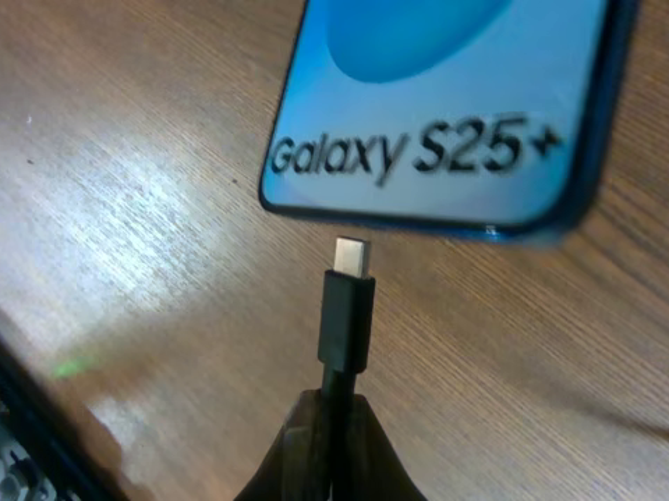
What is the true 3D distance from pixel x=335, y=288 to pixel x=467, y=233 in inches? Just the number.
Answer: 1.3
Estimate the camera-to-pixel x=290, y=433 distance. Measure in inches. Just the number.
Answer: 2.8
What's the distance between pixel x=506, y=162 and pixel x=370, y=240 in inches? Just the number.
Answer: 6.5
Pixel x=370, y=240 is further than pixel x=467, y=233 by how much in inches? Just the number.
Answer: 6.3
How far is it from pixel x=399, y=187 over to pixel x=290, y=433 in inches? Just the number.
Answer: 1.7
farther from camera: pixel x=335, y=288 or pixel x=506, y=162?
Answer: pixel x=335, y=288
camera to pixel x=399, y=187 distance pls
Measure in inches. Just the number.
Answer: 3.0
